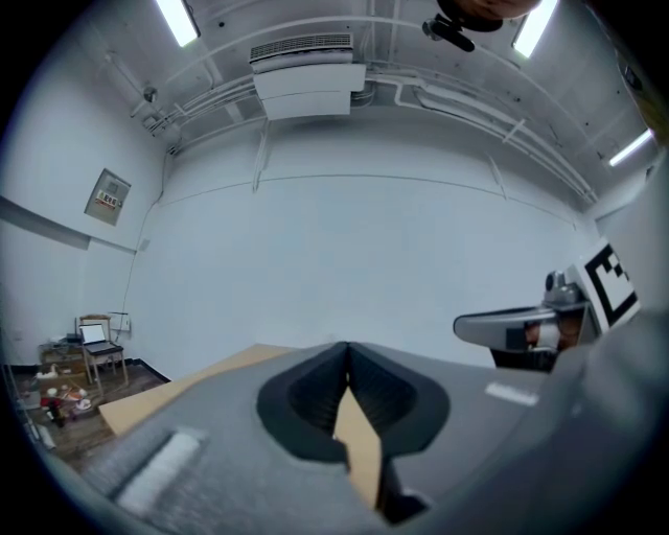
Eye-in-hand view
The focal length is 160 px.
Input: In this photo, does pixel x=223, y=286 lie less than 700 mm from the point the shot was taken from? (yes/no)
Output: no
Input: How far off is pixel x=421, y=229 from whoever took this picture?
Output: 1100 mm
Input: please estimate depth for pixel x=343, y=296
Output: 1019 mm
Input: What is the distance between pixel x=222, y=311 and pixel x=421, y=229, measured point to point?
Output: 1609 mm
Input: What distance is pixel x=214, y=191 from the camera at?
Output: 1153 mm
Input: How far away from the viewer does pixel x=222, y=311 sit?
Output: 981 mm
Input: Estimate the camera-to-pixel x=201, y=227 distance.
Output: 1091 mm
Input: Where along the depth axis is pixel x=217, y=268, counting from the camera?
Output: 1035 mm
